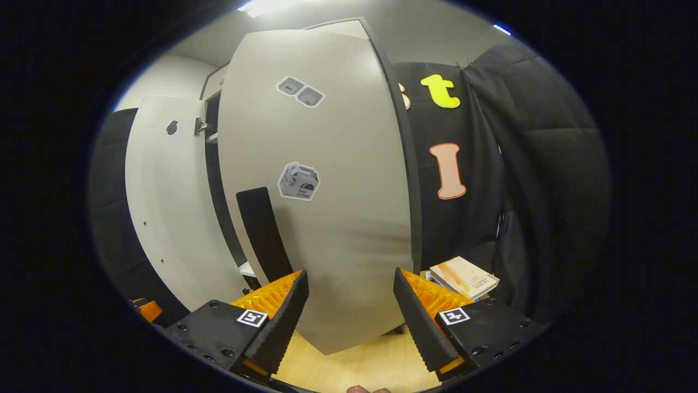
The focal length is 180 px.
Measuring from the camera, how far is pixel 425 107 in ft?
2.331

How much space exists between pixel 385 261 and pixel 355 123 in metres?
0.265

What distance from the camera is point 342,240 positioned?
26.4 cm

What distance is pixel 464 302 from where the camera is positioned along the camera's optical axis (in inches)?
2.88

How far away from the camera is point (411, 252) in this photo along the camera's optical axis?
29.4cm

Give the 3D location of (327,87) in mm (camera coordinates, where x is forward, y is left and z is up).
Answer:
(209, 34, 195)

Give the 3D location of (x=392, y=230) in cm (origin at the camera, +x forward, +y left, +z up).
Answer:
(27.9, -7.1, -5.5)

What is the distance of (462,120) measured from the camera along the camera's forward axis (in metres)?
0.691

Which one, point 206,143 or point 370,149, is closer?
point 370,149

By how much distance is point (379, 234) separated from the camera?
277 mm

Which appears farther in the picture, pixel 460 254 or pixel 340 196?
pixel 460 254

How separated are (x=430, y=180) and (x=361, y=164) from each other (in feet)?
2.019

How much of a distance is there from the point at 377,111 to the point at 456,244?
0.863 meters

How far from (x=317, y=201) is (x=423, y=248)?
74.3 centimetres

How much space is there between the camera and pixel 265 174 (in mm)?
209

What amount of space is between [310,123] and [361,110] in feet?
0.268

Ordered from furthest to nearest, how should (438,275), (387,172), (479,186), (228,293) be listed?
(479,186) > (438,275) > (228,293) > (387,172)

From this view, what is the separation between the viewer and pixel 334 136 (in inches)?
9.06

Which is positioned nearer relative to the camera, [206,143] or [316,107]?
[316,107]

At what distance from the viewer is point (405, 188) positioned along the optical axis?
269 millimetres

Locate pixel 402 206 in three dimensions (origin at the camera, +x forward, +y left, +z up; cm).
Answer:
(27.4, -8.7, -1.1)

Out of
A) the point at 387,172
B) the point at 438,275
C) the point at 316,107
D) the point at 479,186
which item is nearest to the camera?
the point at 316,107

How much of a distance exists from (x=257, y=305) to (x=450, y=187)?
87.6 centimetres
